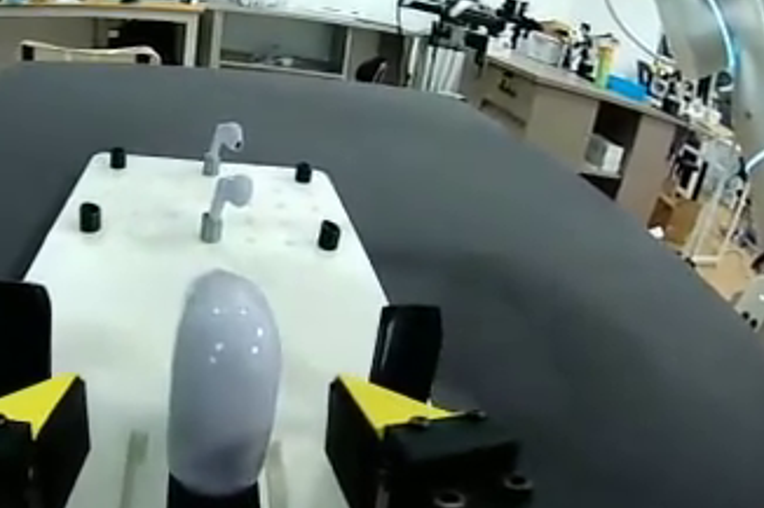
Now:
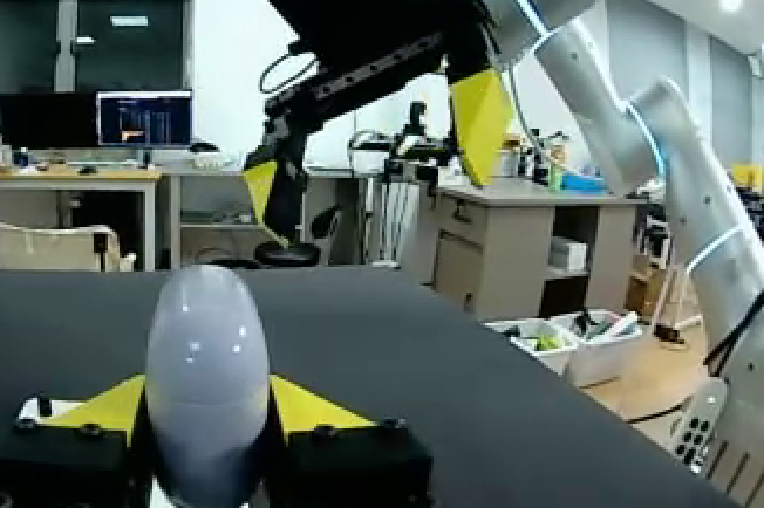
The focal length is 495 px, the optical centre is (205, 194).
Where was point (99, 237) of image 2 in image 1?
[141, 57]
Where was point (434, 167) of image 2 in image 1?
[484, 35]
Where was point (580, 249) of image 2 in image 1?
[616, 151]
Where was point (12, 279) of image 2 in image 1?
[64, 68]
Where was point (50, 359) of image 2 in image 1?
[114, 127]
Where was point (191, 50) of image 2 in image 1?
out of view
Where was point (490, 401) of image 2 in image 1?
[579, 222]
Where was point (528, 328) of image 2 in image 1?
hidden
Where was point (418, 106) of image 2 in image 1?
out of view
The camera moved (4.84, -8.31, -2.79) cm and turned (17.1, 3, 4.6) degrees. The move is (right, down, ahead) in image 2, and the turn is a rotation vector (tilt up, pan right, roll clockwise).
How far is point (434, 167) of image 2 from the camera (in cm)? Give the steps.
In image 1: (484, 35)
Lens distortion: too large to triangulate
Estimated depth ≈ 195.9 cm
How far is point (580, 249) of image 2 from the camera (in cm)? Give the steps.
In image 1: (616, 151)
Lens distortion: too large to triangulate
Estimated depth ≈ 168.1 cm
